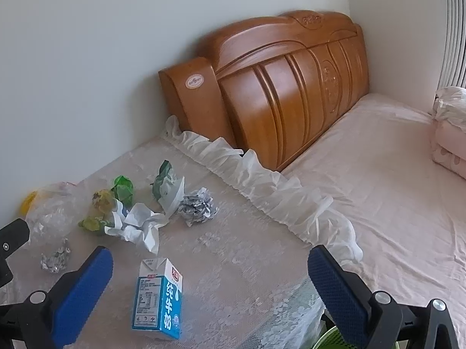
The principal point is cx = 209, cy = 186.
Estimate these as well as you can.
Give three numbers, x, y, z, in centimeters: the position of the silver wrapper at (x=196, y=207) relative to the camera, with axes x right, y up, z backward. -2.2, -4.4, -40.8
